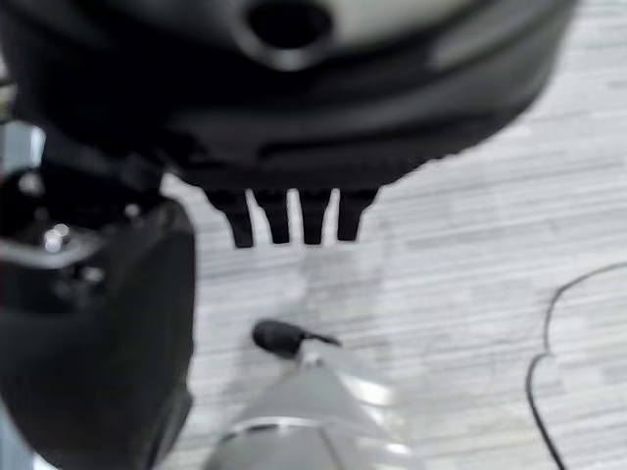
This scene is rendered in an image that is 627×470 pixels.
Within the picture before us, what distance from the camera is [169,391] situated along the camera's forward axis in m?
0.105

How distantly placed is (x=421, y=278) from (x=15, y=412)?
23.50 inches

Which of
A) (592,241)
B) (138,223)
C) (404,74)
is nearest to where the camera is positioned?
(404,74)

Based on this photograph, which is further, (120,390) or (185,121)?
(120,390)

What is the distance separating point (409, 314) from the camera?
590 mm

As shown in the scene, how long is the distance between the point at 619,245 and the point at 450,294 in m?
0.336

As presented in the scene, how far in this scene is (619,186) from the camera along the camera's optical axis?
1.879ft

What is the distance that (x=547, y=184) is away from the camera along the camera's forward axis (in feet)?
1.937

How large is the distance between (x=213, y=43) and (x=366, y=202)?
0.380 feet

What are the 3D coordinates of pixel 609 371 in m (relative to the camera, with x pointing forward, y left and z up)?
(0.536, -0.553, -0.235)

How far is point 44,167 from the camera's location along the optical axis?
75 millimetres

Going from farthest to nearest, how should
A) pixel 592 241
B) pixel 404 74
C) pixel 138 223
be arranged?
1. pixel 592 241
2. pixel 138 223
3. pixel 404 74

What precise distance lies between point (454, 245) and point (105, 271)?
2.033 ft

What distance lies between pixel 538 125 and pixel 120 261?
78.3 cm

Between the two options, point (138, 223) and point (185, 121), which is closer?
point (185, 121)

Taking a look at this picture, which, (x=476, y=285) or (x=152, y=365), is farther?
(x=476, y=285)

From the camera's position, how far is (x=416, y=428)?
0.570 m

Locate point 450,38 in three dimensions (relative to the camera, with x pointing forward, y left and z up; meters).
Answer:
(0.046, -0.021, 0.032)

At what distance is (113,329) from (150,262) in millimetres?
20

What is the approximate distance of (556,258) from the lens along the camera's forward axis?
1.857 feet

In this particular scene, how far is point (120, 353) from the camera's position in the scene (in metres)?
0.086

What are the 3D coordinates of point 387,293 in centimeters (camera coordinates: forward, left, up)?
(60.1, -15.4, -9.8)

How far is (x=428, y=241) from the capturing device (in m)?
0.601
